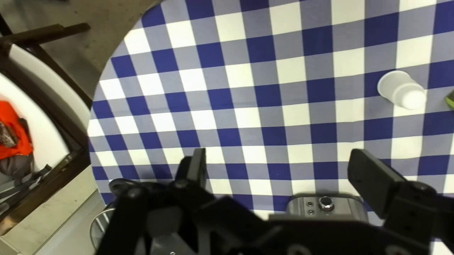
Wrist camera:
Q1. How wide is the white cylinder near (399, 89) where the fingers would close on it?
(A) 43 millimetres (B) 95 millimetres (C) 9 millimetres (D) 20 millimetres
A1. A

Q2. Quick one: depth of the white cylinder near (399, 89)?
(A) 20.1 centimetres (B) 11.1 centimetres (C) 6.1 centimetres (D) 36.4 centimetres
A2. D

